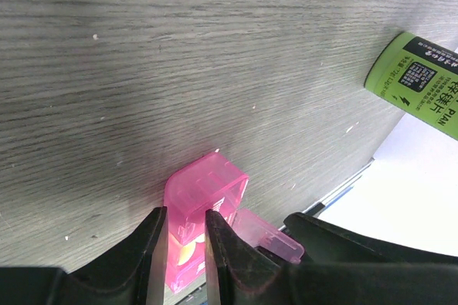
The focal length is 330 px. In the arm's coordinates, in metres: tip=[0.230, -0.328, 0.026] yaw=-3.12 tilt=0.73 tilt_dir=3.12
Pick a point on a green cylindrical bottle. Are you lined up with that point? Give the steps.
Green cylindrical bottle: at (454, 93)
Spot straight below the gripper: (181, 212)
Offset right in the picture ≈ 0.199 m
Offset up in the picture ≈ -0.009 m (measured in the arm's xy plane; from this camera angle, the point appears above the landing spot)
Picture right, in the arm's axes = (cos(yaw), sin(yaw)) = (cos(-3.12), sin(-3.12)) = (-1.000, -0.022)
Picture up, in the arm's axes = (-sin(yaw), cos(yaw)) = (0.022, -1.000)
Move = offset right × picture right + offset up × picture up = 0.199 × (-1.000, -0.022) + (-0.009) × (0.022, -1.000) = (-0.199, 0.005) m
Target = tip + move = (0.230, -0.328) + (-0.199, 0.005) = (0.031, -0.323) m
Length of the move = √((-0.199)² + 0.005²) = 0.199 m
Lined up (within 0.02 m)? 0.199 ≥ 0.02, so no
